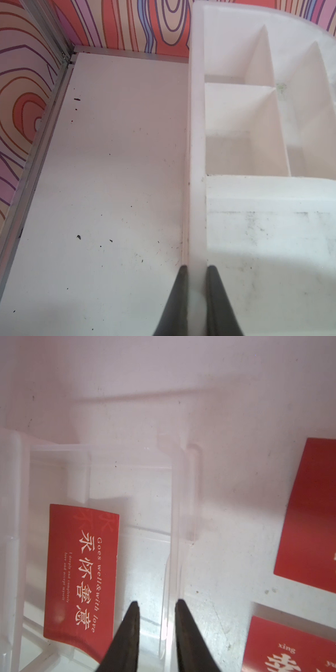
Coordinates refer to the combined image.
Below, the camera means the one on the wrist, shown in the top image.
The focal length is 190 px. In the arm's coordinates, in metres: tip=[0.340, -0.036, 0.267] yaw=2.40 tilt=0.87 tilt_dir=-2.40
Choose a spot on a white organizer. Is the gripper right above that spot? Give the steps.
White organizer: pixel (196, 149)
Spot straight below the gripper: (196, 277)
Error right in the picture ~ -0.001 m
Error up in the picture ~ 0.060 m
Picture right, in the arm's axes = (cos(yaw), sin(yaw)) = (cos(2.40), sin(2.40)) = (-0.737, 0.675)
Picture up, in the arm's axes = (-sin(yaw), cos(yaw)) = (-0.675, -0.737)
Move = error right * picture right + error up * picture up = -0.001 * (-0.737, 0.675) + 0.060 * (-0.675, -0.737) = (-0.040, -0.045) m
Goal = tip + move = (0.340, -0.036) + (-0.040, -0.045) = (0.300, -0.081) m
Distance to move = sqrt((-0.040)**2 + (-0.045)**2) = 0.060 m
Lined up (within 0.02 m)? 0.060 >= 0.02, so no
